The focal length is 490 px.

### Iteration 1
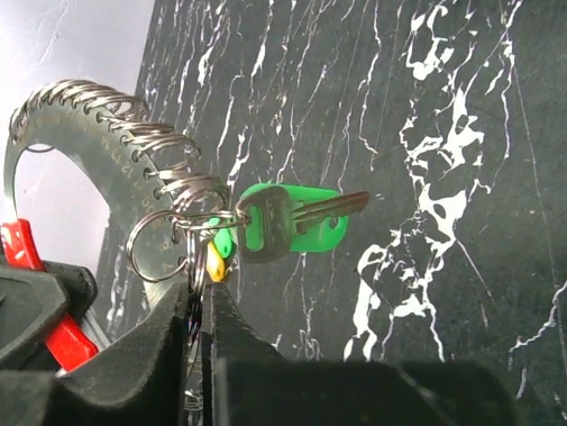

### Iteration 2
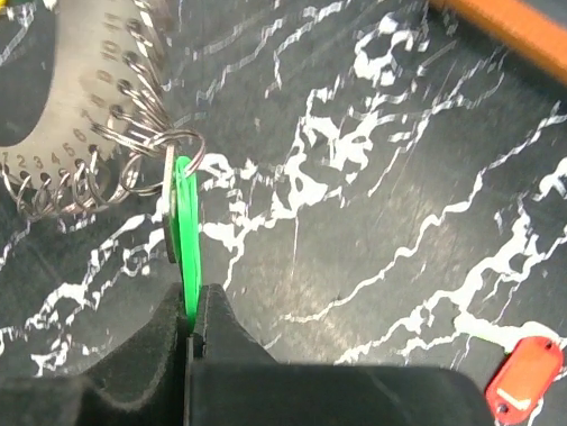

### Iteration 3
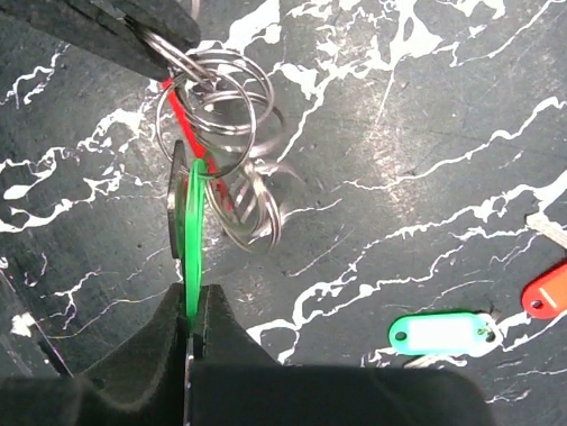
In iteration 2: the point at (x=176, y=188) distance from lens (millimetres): 105
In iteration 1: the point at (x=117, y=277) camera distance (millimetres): 651
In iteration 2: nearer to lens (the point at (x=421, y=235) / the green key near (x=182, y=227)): green key near (x=182, y=227)
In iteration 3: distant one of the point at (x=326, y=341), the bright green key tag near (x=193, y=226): point at (x=326, y=341)
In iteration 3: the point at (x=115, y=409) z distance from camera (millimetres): 40
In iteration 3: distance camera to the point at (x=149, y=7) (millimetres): 84
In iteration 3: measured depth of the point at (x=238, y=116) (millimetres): 233
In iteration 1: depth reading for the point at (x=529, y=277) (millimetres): 207
